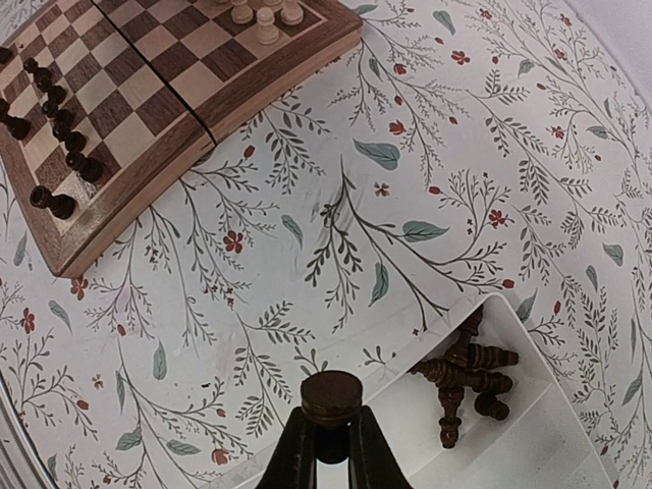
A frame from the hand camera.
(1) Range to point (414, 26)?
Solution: 25.7 cm
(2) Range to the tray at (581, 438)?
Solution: 17.3 cm
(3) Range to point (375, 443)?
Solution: 7.0 cm
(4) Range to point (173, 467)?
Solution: 18.6 cm
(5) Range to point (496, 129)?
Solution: 24.3 cm
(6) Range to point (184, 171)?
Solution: 22.0 cm
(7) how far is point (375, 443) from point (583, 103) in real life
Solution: 35.4 cm
